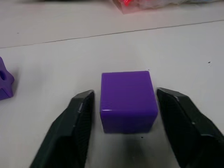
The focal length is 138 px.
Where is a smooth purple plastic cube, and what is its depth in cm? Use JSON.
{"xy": [128, 101], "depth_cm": 7.7}
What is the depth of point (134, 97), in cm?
7.8
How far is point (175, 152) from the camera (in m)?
0.077
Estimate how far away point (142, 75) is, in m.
0.090
